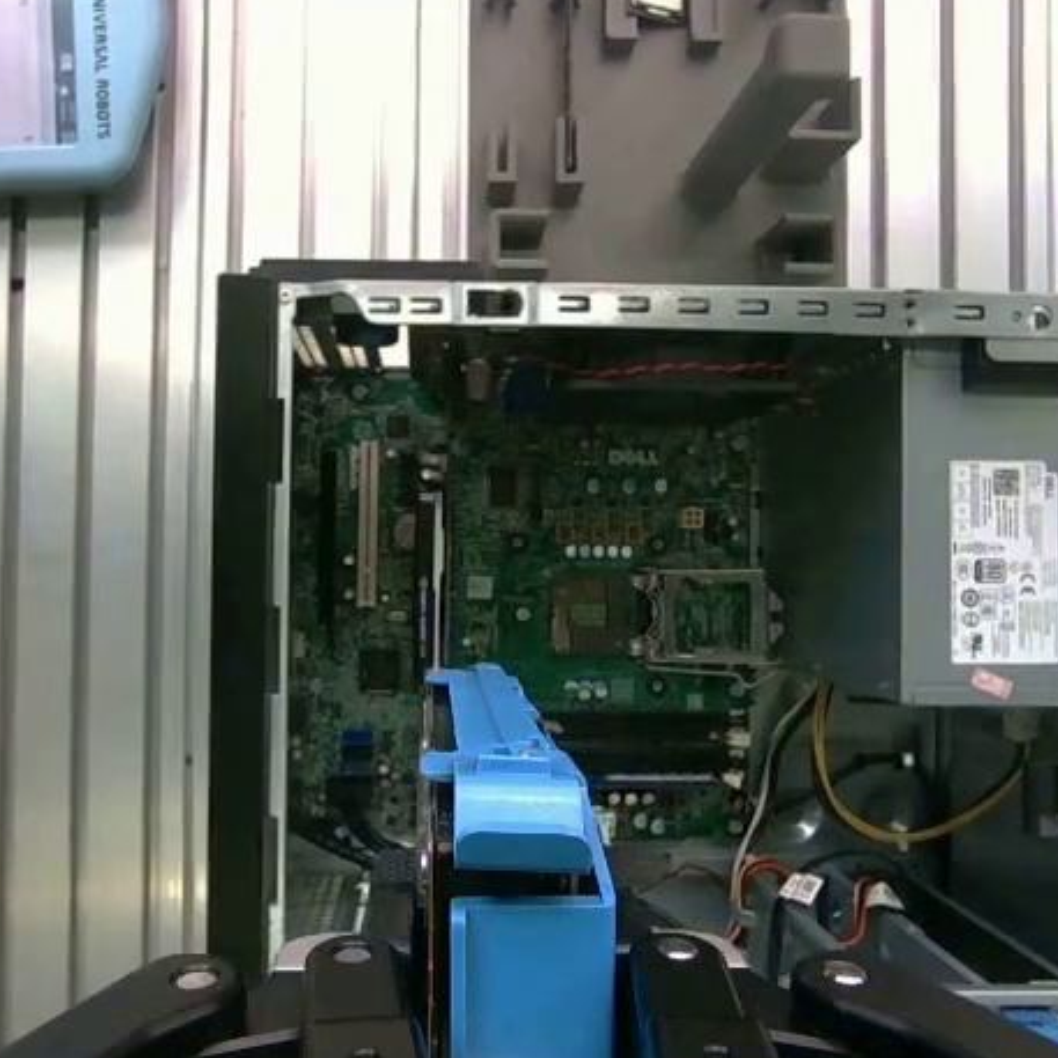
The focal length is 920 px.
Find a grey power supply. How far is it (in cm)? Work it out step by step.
Position in the image: (1001, 554)
Edges: (944, 343), (944, 704)
Apparent size = 704 - 343 = 361 px
True size ≈ 13.8 cm
Depth = focal length · true size / apparent size = 920 · 13.8 / 361 = 35.2 cm
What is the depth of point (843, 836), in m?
0.482
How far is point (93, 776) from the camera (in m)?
0.497
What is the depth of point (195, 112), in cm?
50.8
